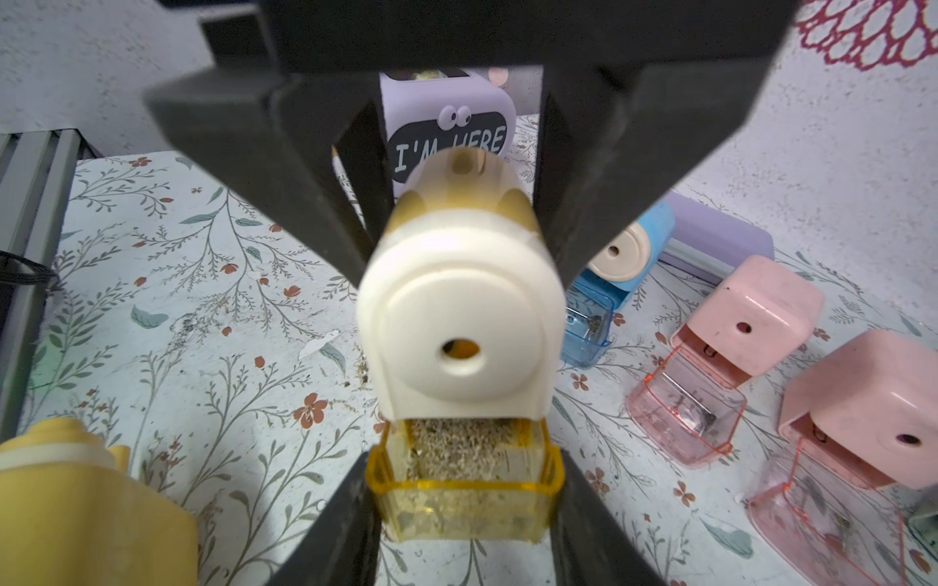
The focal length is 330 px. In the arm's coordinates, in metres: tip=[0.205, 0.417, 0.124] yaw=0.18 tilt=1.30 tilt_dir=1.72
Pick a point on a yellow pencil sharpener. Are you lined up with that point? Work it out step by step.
Yellow pencil sharpener: pixel (483, 493)
Going straight down, the gripper lands at: (467, 474)
Gap right in the image: about 0.003 m
Gap up in the image: about -0.008 m
Image right, in the arm's axes = (cos(yaw), sin(yaw)) = (cos(0.18), sin(0.18)) = (0.984, 0.179)
Image up, in the arm's axes = (-sin(yaw), cos(yaw)) = (-0.179, 0.984)
Move = gap right * image right + gap up * image up = 0.003 * (0.984, 0.179) + (-0.008) * (-0.179, 0.984) = (0.004, -0.007) m
Goal = tip + move = (0.205, 0.417) + (0.004, -0.007) = (0.209, 0.410) m
Distance to move = sqrt(0.004^2 + (-0.007)^2) = 0.008 m
Lined up (within 0.02 m)? 0.008 < 0.02, so yes
